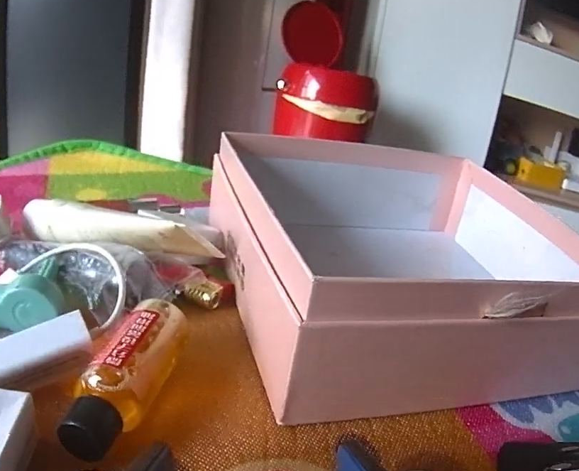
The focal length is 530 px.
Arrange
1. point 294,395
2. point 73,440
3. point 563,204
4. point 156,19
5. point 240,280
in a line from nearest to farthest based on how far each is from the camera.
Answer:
1. point 73,440
2. point 294,395
3. point 240,280
4. point 156,19
5. point 563,204

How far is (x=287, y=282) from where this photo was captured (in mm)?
203

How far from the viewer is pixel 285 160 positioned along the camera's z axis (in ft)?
1.204

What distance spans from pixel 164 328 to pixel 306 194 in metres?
0.191

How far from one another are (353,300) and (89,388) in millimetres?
101

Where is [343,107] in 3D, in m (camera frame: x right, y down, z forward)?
(0.125, -0.299, 1.214)

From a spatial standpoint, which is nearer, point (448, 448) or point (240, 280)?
point (448, 448)

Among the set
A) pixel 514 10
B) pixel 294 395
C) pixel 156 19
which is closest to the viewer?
pixel 294 395

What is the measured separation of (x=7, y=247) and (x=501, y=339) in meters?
0.265

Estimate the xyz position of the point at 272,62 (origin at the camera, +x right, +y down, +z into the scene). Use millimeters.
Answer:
(-42, -473, 1395)

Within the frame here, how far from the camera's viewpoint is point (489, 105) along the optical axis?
1641 mm

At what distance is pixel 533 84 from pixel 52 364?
1.791 m

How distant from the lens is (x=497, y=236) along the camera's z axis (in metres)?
0.368

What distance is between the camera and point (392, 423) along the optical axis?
0.718 ft

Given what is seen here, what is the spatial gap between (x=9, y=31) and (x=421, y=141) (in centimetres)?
125.9

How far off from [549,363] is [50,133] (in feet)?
4.056

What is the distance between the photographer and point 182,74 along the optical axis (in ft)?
3.824

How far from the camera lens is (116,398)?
176 millimetres

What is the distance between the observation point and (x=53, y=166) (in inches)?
16.96

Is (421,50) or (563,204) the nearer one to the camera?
(421,50)

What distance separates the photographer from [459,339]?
0.211m

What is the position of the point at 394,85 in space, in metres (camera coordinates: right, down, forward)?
(0.335, -0.482, 1.630)

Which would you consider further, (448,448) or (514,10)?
(514,10)
